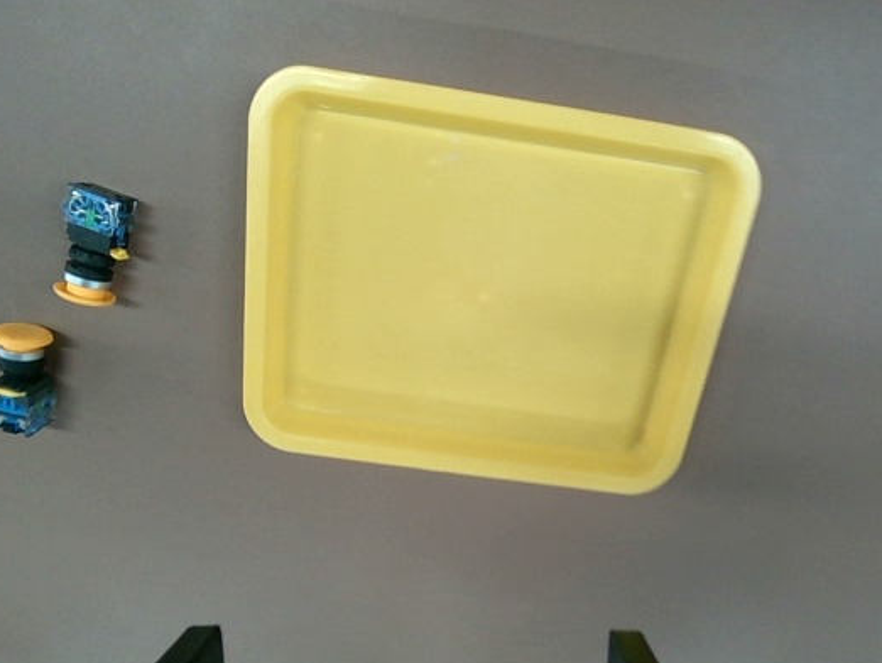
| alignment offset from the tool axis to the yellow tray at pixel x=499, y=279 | right: 0.037 m / up: 0.115 m |
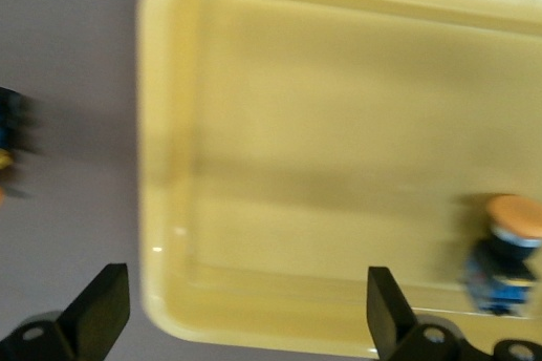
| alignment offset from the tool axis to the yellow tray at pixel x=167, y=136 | left: 0.052 m / up: 0.047 m |
